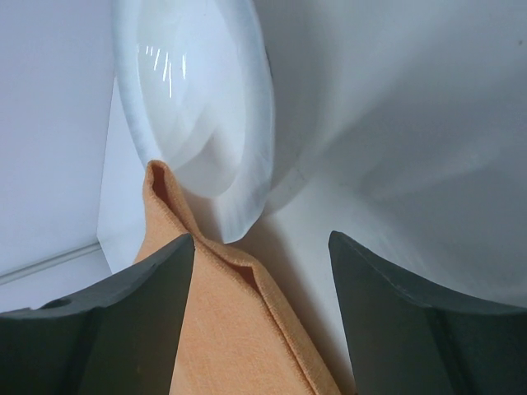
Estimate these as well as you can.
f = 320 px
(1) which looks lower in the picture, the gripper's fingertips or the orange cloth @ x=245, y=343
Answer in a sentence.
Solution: In the picture, the orange cloth @ x=245, y=343 appears lower than the gripper's fingertips.
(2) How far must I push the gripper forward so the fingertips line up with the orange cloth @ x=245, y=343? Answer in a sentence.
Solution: Looking down the gripper's axis, the fingertips are behind the orange cloth @ x=245, y=343 by 13 mm.
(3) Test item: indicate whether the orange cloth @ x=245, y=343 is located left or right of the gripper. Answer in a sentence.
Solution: The side of the gripper that the orange cloth @ x=245, y=343 is on is the left.
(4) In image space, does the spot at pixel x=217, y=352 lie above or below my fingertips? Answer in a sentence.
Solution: The spot at pixel x=217, y=352 appears below the fingertips in the 2D image.
